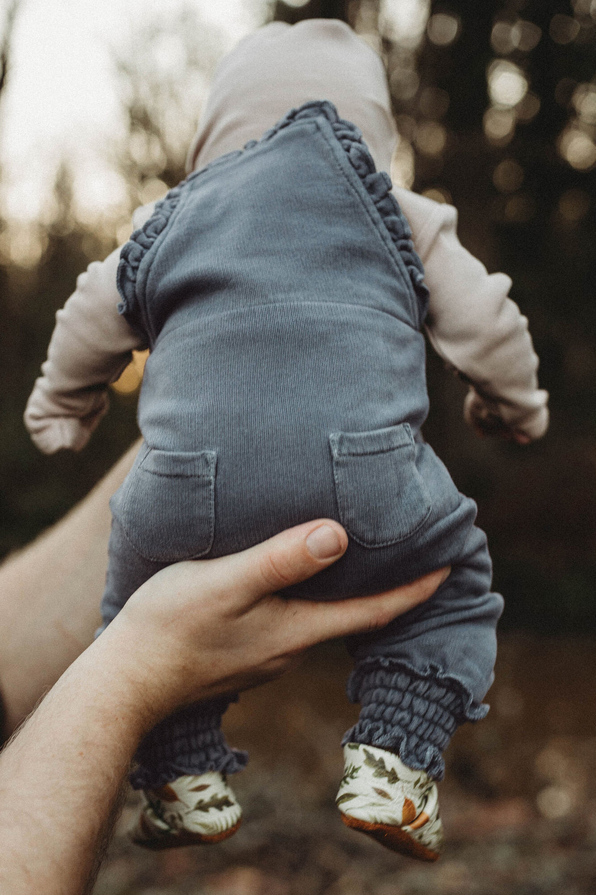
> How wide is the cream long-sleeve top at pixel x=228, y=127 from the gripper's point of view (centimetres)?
26.6 centimetres
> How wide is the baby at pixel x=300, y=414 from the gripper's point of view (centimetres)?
31.7 centimetres
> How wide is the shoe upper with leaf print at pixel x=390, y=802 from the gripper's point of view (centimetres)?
5.3 centimetres
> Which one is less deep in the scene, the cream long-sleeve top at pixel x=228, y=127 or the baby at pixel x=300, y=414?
the baby
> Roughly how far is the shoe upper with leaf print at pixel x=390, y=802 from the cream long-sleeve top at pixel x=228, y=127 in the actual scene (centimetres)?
46.1 centimetres
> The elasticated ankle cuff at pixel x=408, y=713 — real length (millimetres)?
82 millimetres
